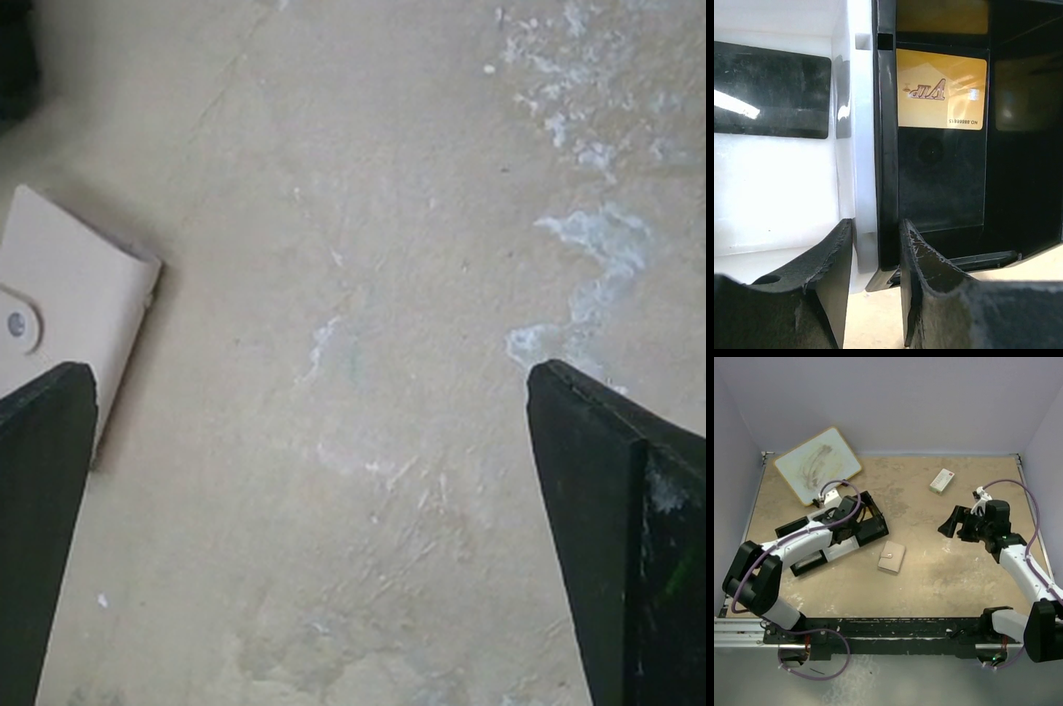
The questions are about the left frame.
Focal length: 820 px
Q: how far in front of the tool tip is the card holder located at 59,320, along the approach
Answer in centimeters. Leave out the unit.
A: 11.5
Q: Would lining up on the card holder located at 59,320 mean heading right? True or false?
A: false
